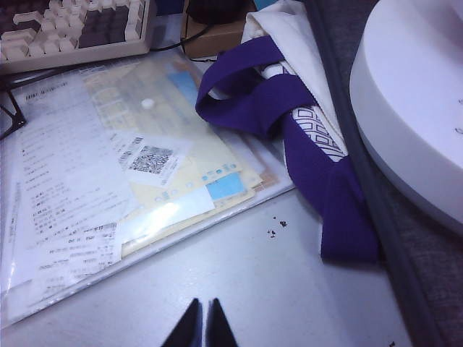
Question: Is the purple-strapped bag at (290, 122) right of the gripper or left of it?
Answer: Right.

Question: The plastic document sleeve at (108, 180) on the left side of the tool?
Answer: Yes.

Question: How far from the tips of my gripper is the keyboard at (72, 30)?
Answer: 44.8 centimetres.

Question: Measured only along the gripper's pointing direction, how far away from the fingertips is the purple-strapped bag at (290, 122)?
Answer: 16.3 centimetres.

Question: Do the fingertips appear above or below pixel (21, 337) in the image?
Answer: Above.

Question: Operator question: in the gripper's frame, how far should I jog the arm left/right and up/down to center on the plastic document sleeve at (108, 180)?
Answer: Left 9.5 centimetres / down 6.1 centimetres.

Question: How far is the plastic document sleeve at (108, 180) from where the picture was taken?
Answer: 26.3 centimetres.

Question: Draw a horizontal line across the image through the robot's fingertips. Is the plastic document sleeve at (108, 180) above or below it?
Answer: Above.

